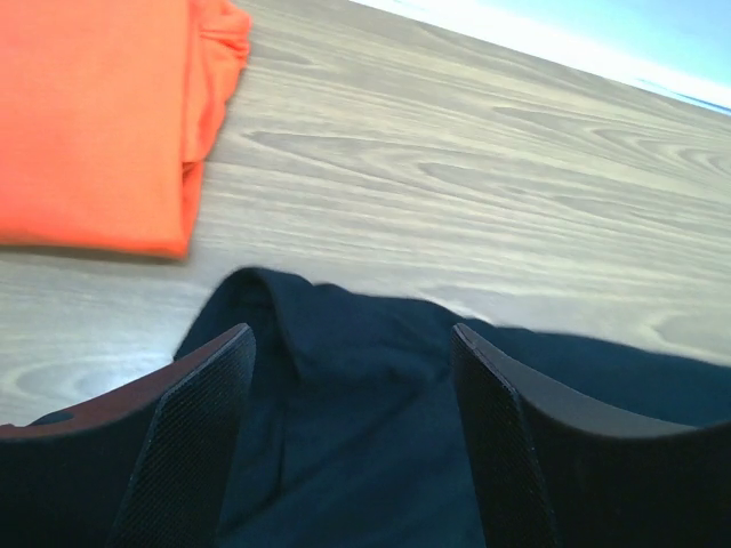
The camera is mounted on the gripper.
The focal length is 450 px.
the point at column 143, row 45 camera range: 26 cm
distance camera to the point at column 577, row 250: 34 cm
the point at column 503, row 244 or the point at column 446, row 516 in front: the point at column 446, row 516
Euclidean distance the point at column 503, row 244 to the point at column 143, row 45: 26 cm
the point at column 439, row 308 depth: 28 cm
direct distance the point at column 113, row 324–the point at column 193, row 331: 4 cm
